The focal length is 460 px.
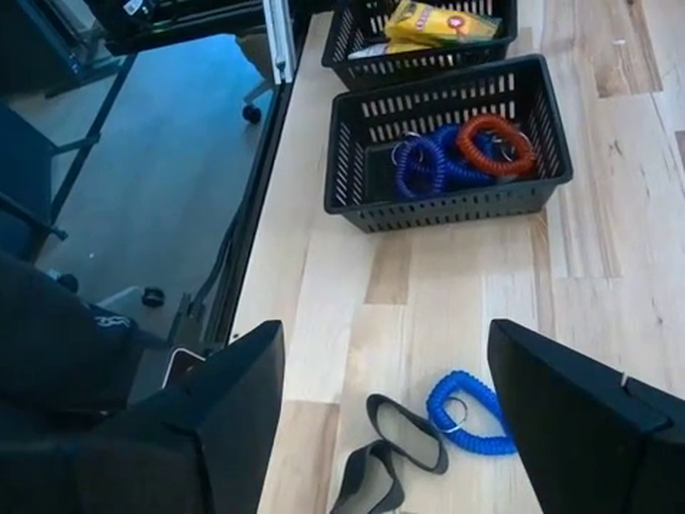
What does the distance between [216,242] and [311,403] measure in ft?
4.342

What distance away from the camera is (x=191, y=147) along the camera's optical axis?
1.852m

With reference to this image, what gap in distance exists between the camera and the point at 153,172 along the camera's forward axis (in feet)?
6.090

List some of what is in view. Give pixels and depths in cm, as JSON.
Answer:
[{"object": "black clip", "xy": [388, 441], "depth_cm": 26.8}]

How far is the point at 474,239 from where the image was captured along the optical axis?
1.077ft

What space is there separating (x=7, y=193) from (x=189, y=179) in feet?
2.206

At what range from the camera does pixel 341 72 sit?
397 mm

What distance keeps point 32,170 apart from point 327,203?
2.081 metres

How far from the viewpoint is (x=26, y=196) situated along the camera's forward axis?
181.8cm

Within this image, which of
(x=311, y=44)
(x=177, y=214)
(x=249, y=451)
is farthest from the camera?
(x=177, y=214)

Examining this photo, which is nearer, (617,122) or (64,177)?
(617,122)

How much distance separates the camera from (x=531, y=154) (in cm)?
32.9

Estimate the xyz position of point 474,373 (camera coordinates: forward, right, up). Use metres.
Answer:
(0.284, 0.082, -0.072)

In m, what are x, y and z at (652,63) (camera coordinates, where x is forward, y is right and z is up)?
(0.353, 0.243, 0.151)

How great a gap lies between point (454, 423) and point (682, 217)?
7.75 inches

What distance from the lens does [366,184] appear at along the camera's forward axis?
378 mm

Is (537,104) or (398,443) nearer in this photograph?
(398,443)

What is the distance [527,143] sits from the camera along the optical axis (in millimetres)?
329
